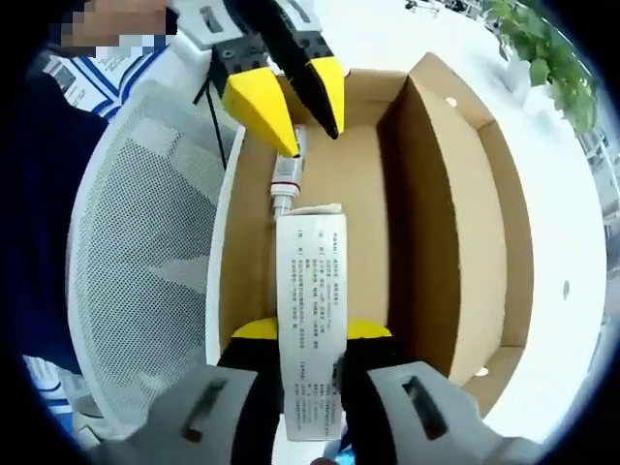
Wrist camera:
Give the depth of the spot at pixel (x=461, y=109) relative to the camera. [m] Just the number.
0.17
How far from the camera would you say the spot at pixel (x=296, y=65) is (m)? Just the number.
0.09
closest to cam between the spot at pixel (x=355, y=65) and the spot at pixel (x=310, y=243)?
spot at pixel (x=310, y=243)
